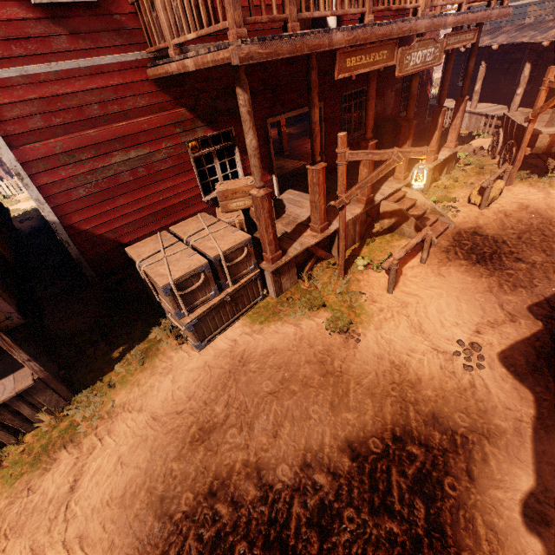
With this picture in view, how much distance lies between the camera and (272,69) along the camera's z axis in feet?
24.5

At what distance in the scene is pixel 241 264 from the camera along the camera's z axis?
6039 mm

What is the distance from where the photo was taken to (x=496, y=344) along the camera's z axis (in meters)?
5.09

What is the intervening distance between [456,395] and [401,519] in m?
2.03

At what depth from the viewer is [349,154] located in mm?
5207

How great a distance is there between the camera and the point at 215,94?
6742 millimetres

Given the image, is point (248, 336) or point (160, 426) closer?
point (160, 426)

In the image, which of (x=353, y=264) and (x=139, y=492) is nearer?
(x=139, y=492)

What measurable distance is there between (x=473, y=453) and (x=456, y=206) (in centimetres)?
760

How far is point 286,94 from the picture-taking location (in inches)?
317

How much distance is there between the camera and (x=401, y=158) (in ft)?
16.0

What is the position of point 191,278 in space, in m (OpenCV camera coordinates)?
(-1.64, 0.02, 5.27)

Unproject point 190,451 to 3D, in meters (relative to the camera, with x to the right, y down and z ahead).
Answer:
(-1.38, 2.75, 4.38)

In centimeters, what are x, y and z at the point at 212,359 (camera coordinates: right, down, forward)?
(-133, 169, 571)

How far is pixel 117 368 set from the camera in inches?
228

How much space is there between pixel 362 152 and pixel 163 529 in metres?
6.59

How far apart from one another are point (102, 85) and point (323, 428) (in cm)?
735

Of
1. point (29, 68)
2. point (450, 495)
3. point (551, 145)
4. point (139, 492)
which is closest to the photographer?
point (450, 495)

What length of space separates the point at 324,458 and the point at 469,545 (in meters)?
1.81

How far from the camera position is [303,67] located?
8.06 m

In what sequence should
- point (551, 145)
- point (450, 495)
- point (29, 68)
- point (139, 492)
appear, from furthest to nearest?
point (551, 145)
point (29, 68)
point (139, 492)
point (450, 495)

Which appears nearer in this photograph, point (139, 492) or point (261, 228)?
point (139, 492)

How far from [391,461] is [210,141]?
25.2 ft
